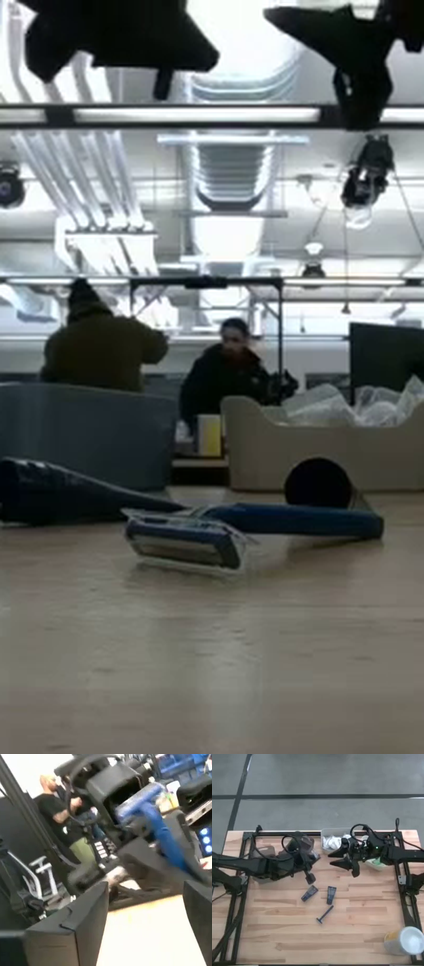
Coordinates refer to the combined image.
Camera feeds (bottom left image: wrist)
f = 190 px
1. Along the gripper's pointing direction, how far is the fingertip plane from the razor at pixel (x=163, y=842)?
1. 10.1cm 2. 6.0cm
2
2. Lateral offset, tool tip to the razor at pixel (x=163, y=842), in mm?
16mm to the right
